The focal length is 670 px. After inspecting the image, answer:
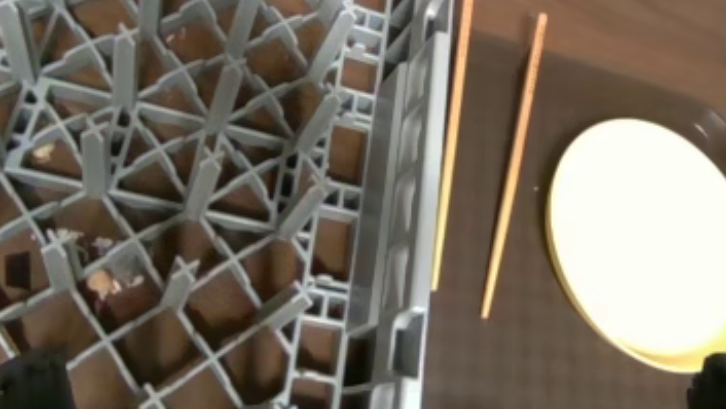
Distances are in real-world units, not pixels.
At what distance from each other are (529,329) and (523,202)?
0.088 metres

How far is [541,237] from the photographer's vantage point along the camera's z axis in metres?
0.463

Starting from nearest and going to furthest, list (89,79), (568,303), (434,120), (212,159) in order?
(212,159) → (434,120) → (89,79) → (568,303)

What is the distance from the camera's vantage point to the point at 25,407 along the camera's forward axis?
3.45 inches

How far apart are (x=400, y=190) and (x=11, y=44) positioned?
0.211 meters

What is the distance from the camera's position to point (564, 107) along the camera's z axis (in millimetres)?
507

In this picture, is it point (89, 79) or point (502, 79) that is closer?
point (89, 79)

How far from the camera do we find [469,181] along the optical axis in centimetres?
45.8

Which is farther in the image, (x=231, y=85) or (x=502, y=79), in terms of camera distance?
(x=502, y=79)

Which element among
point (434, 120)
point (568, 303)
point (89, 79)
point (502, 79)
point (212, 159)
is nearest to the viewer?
point (212, 159)

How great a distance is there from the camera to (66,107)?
1.250 feet

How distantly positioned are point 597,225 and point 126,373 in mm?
324

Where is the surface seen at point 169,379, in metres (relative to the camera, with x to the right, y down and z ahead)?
(-0.100, 0.090, 0.358)

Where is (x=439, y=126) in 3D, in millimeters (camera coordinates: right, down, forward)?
(40, -42, 349)

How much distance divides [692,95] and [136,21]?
45.3cm

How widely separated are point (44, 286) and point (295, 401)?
0.144 meters

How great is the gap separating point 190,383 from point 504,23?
1.151 feet

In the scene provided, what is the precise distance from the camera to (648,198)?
50.3cm

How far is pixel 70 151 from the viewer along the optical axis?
1.212ft

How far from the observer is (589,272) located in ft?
1.523

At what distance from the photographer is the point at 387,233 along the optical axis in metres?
0.369

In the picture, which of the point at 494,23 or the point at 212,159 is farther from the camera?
the point at 494,23

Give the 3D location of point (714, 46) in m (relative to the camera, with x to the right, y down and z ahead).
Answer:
(0.326, -0.147, 0.596)
